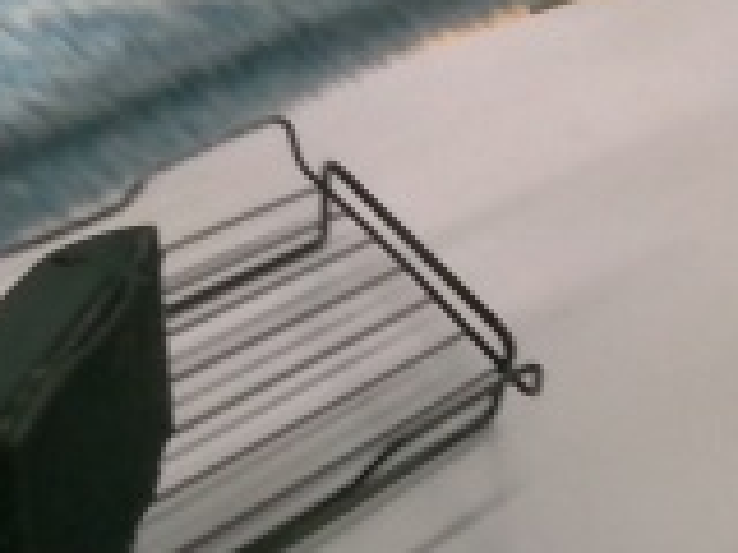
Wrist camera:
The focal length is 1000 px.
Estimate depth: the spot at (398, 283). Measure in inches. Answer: 15.8
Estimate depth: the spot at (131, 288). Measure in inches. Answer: 3.5
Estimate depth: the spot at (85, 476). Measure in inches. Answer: 3.1
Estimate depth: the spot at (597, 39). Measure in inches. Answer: 20.8
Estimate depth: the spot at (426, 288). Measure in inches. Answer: 15.0
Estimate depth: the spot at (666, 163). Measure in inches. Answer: 18.1
